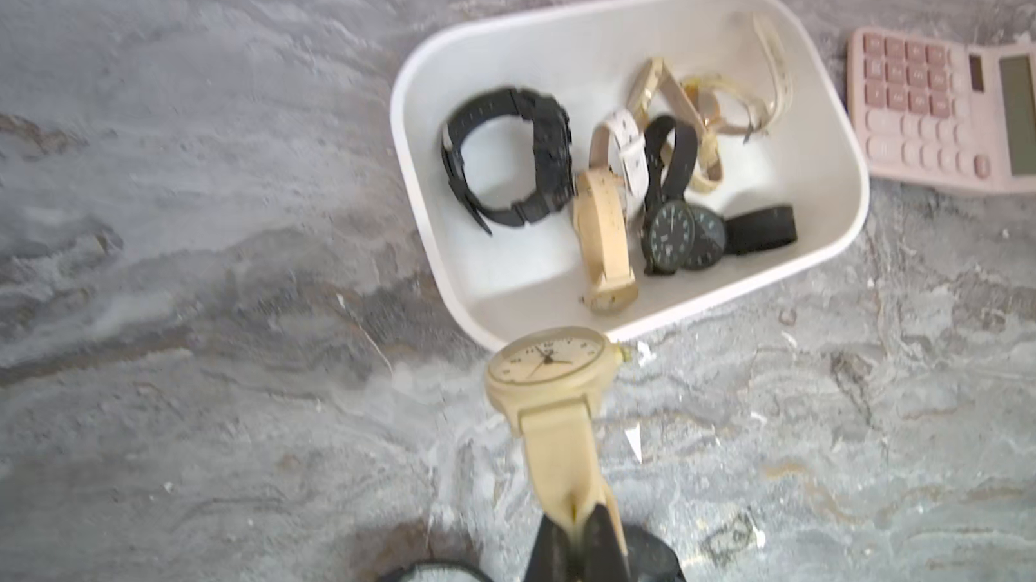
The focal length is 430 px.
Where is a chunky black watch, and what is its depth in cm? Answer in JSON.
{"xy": [525, 103], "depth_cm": 24.5}
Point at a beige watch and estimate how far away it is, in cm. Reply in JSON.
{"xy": [598, 205], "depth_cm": 22.4}
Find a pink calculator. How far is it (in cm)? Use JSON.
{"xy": [955, 111], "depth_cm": 32.4}
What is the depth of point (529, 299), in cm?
25.3
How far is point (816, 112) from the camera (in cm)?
25.3
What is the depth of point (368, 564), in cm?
21.6
